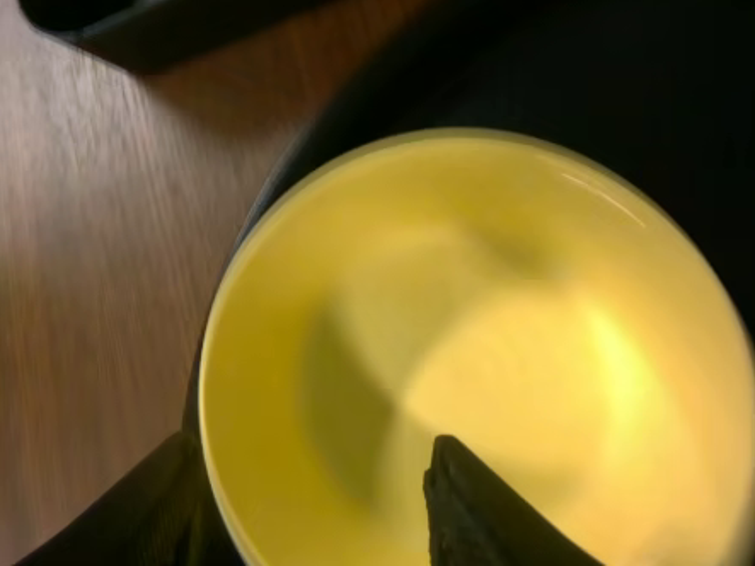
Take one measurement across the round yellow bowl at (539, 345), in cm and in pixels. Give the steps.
Physical size: about 11.6 cm
Edges: (203, 347), (750, 347)
Size in pixels = 750 - 203 = 547 px
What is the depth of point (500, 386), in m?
0.159
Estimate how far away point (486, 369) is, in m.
0.161
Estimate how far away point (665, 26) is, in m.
0.167
